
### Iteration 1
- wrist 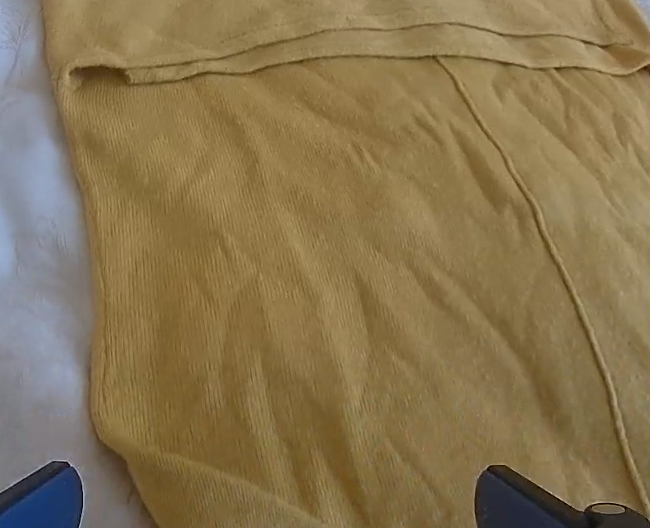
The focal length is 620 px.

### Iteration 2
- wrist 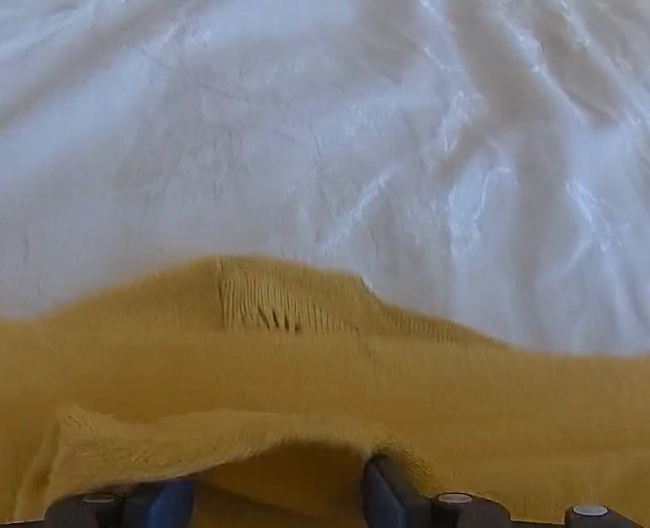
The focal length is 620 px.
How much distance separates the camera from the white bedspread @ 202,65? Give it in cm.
around 30.0 centimeters

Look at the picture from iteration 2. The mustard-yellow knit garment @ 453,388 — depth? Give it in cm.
around 20.0 centimeters

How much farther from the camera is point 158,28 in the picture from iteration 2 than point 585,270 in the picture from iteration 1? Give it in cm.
4.7 centimeters

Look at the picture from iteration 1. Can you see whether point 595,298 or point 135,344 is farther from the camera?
point 595,298

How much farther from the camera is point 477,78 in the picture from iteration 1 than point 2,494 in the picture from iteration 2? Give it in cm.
19.7 centimeters

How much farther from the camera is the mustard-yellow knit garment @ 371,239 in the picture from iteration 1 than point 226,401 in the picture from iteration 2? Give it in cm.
8.6 centimeters

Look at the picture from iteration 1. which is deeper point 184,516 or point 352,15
point 352,15

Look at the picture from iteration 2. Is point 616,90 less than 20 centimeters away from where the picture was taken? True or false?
false

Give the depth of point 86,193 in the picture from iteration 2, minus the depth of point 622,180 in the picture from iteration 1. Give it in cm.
-9.0 centimeters

